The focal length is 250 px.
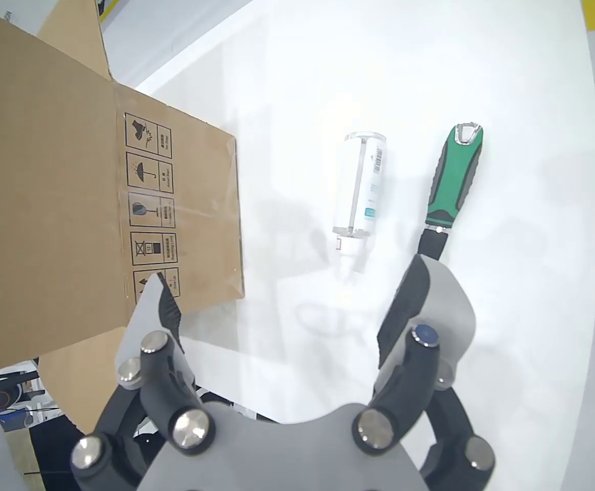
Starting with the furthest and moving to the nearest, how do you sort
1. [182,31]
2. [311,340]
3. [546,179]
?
1. [182,31]
2. [311,340]
3. [546,179]

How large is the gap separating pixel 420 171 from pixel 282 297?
22.4 centimetres

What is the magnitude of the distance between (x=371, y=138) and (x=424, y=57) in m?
0.10

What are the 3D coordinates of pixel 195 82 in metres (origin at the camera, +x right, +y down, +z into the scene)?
(-0.176, -0.277, 0.411)

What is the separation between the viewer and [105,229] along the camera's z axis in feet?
0.71

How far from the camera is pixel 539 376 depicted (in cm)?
19.5

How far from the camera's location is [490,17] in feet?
0.65

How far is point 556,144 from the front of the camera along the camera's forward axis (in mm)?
184

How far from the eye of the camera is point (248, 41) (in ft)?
1.13

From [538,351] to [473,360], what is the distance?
0.167 ft

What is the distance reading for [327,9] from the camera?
279 millimetres

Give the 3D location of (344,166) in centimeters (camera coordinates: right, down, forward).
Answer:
(4.5, -7.6, 24.3)

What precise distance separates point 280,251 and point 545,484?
1.143ft

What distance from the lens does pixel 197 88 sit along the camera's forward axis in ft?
1.34

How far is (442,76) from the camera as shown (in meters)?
0.22

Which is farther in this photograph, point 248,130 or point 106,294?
point 248,130

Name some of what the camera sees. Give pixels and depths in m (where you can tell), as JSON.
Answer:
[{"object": "clear bottle", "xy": [361, 182]}, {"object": "box", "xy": [103, 182], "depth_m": 0.215}]

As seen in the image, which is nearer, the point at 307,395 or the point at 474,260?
the point at 474,260
